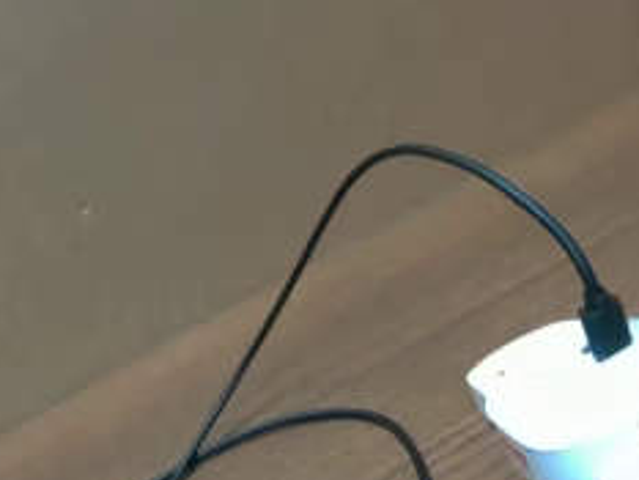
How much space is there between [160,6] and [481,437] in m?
0.344

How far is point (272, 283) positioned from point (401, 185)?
0.116m

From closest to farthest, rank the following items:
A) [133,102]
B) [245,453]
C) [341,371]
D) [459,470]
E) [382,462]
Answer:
[459,470] → [382,462] → [245,453] → [341,371] → [133,102]

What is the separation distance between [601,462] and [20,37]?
0.430 m

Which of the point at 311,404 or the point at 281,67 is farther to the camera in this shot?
the point at 281,67

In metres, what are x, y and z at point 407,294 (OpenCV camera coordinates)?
(0.051, 0.034, 0.546)

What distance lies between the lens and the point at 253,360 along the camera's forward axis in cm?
55.3

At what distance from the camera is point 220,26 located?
1.943 ft

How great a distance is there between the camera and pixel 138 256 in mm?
614

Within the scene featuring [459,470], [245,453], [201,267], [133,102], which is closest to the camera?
[459,470]

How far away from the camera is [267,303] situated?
0.621 metres

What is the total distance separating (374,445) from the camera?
1.407 feet

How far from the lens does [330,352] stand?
1.717 ft

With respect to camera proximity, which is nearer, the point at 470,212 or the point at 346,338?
the point at 346,338

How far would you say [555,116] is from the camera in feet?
2.227

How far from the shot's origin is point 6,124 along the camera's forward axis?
0.567m

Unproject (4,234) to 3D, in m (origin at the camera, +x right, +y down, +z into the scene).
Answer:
(-0.214, -0.004, 0.583)

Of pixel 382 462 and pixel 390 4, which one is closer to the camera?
pixel 382 462

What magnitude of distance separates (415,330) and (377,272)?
0.089 metres

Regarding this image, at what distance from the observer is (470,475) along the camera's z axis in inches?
15.10

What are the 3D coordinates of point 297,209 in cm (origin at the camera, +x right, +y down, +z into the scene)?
(-1.7, -2.1, 63.8)

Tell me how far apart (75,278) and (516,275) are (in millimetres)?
293

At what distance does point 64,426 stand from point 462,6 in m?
0.396
